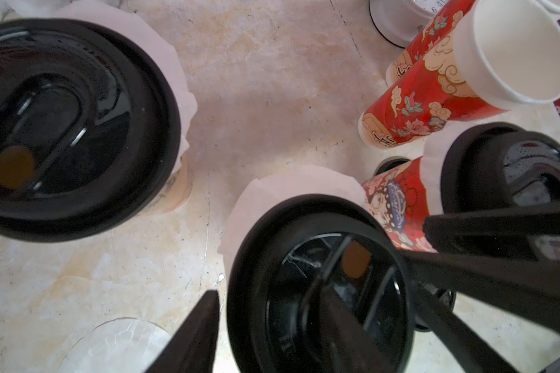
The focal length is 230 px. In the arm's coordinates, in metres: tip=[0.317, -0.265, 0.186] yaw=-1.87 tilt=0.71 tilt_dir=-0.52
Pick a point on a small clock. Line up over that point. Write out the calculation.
Small clock: pixel (409, 2)
Spot straight below the gripper: (267, 301)
Gap right in the picture: about 0.225 m
Gap up in the picture: about 0.314 m
Picture right, in the arm's axes = (cos(yaw), sin(yaw)) = (cos(-1.87), sin(-1.87)) = (-0.295, -0.956)
Picture up, in the arm's axes = (-sin(yaw), cos(yaw)) = (0.956, -0.295)
Move = gap right * picture right + gap up * picture up = 0.225 * (-0.295, -0.956) + 0.314 * (0.956, -0.295) = (0.234, -0.308) m
Target = tip + move = (0.317, -0.265) + (0.234, -0.308) = (0.551, -0.573) m
Length of the move = sqrt(0.234^2 + (-0.308)^2) = 0.387 m
Already lined up (within 0.02 m)? 0.387 >= 0.02, so no
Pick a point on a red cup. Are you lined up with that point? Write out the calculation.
Red cup: pixel (395, 198)
Spot straight below the gripper: (267, 301)
Gap right in the picture: about 0.113 m
Gap up in the picture: about 0.048 m
Picture right, in the arm's axes = (cos(yaw), sin(yaw)) = (cos(-1.87), sin(-1.87)) = (-0.295, -0.956)
Picture up, in the arm's axes = (-sin(yaw), cos(yaw)) = (0.956, -0.295)
Move = gap right * picture right + gap up * picture up = 0.113 * (-0.295, -0.956) + 0.048 * (0.956, -0.295) = (0.013, -0.122) m
Target = tip + move = (0.317, -0.265) + (0.013, -0.122) = (0.330, -0.387) m
Length of the move = sqrt(0.013^2 + (-0.122)^2) = 0.123 m
Lined up (within 0.02 m)? 0.123 >= 0.02, so no
